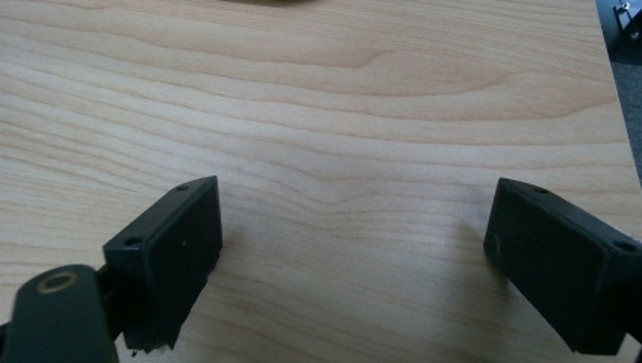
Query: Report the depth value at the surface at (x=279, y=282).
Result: 9.6 cm
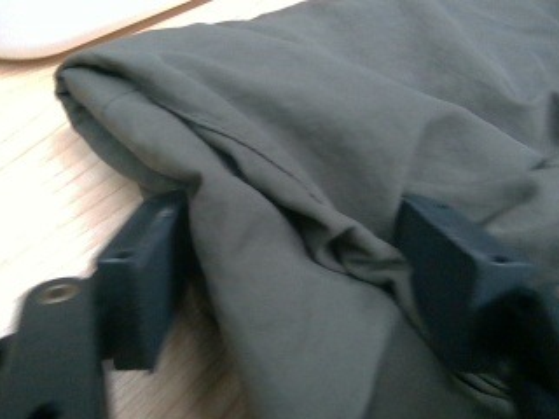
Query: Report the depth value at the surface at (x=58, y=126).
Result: 12.0 cm
